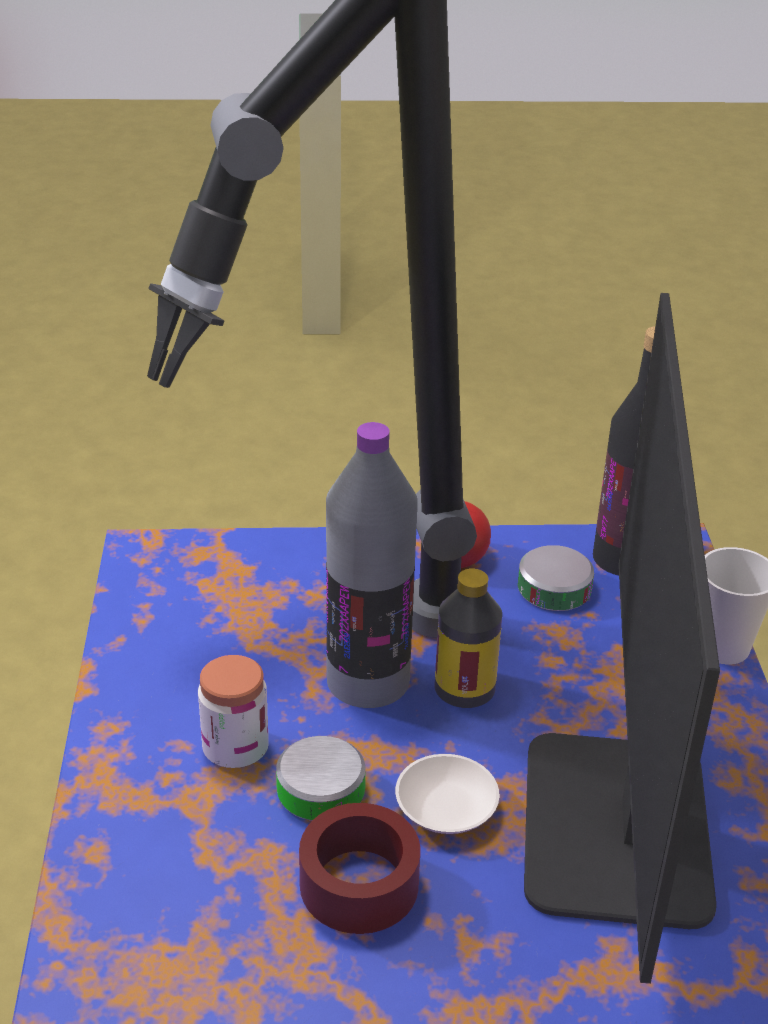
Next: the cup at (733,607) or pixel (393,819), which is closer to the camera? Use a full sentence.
Between the cup at (733,607) and pixel (393,819), the one more in the foreground is pixel (393,819).
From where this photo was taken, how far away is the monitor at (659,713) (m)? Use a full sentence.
In this image, the depth of the monitor at (659,713) is roughly 1.03 m.
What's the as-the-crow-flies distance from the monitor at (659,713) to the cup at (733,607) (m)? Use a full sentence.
A straight line from the monitor at (659,713) to the cup at (733,607) would be 0.43 m long.
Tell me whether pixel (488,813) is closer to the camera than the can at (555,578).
yep
